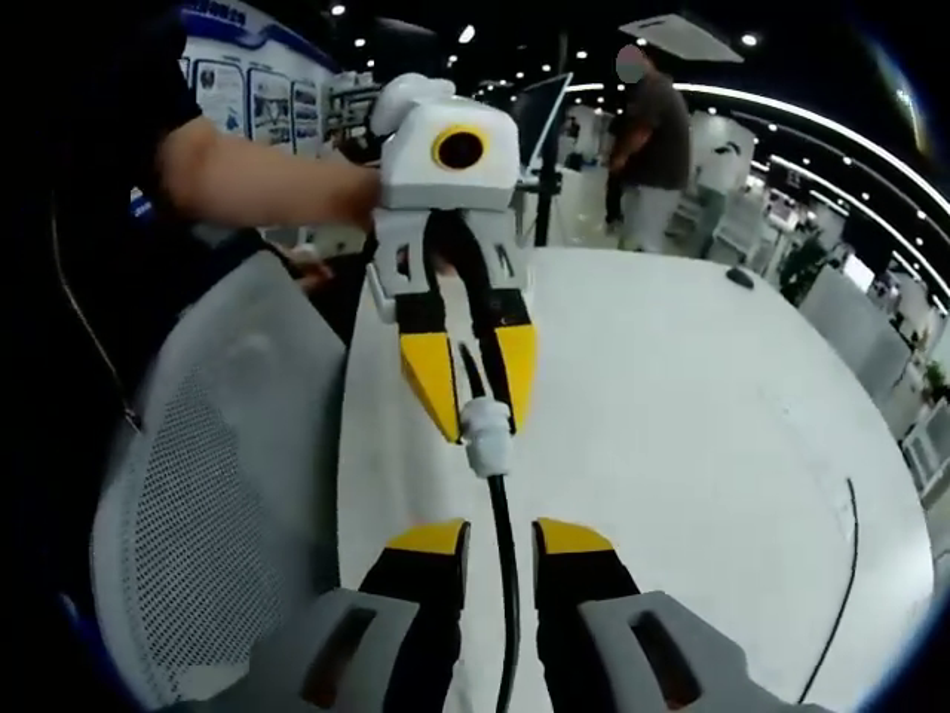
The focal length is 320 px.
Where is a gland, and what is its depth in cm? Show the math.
Position in the image: (486, 434)
Endpoints: (481, 397), (491, 476)
Apparent size = sqrt((491 - 481)^2 + (476 - 397)^2) = 80 px
Physical size ≈ 3.2 cm
Depth = focal length * physical size / apparent size = 320 * 3.2 / 80 = 12.8 cm
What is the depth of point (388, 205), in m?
0.151
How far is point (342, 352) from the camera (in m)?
0.359
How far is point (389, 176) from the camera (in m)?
0.133
